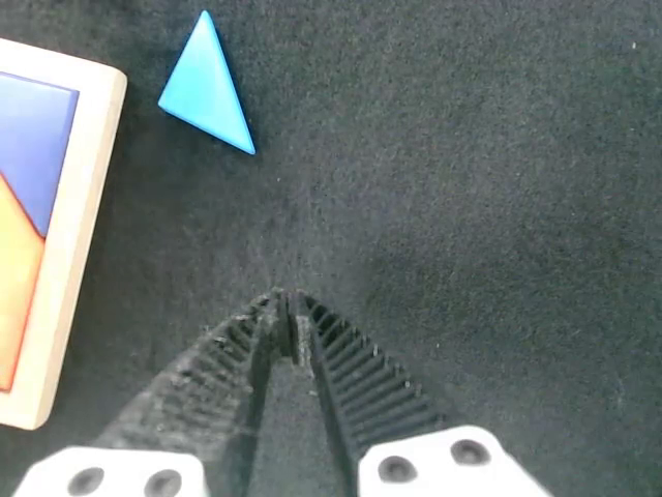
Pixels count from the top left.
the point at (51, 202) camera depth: 15.3 cm
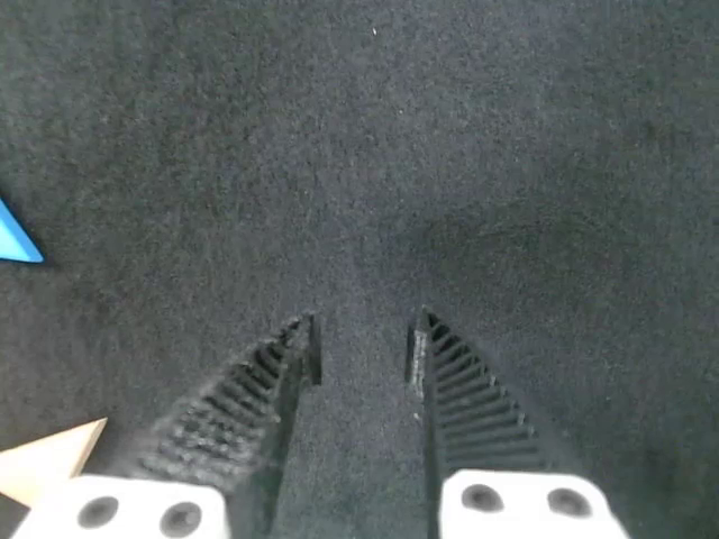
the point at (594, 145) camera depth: 17.1 cm
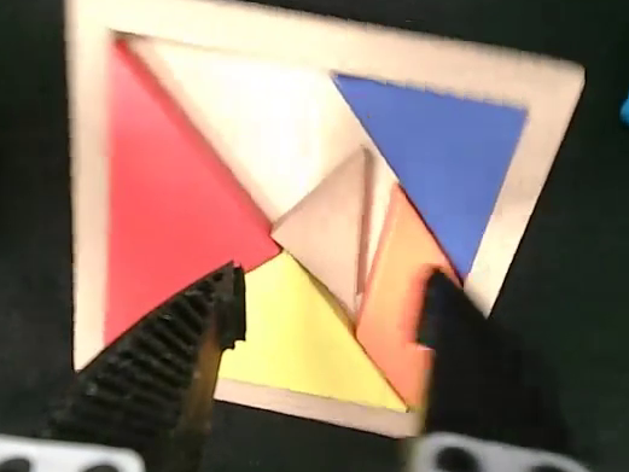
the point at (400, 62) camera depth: 13.4 cm
